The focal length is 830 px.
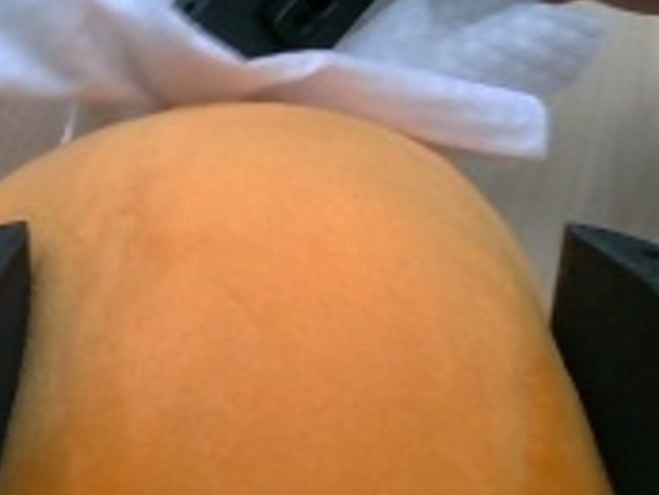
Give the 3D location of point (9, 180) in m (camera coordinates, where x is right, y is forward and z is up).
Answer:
(-0.042, 0.104, 0.009)

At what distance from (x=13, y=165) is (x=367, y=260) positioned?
0.271ft

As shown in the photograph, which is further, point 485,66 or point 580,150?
point 580,150

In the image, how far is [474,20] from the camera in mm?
144

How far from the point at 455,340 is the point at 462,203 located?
24 mm

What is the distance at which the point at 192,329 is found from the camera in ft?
0.27

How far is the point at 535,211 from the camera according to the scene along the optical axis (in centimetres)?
25.3

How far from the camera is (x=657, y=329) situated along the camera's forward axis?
0.08 metres

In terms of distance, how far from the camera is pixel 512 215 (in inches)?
9.95

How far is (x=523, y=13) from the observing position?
0.15 m

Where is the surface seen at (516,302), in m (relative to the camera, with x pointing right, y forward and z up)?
(0.021, 0.098, -0.006)

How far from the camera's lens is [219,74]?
0.13 meters

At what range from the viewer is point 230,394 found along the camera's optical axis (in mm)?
78

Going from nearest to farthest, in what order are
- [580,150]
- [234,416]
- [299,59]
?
[234,416], [299,59], [580,150]

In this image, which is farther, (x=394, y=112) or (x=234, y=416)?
(x=394, y=112)

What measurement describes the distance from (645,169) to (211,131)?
0.20m

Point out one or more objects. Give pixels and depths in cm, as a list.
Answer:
- orange plush toy [272, 397]: 7.8 cm

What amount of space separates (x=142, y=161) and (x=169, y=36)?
0.04 m
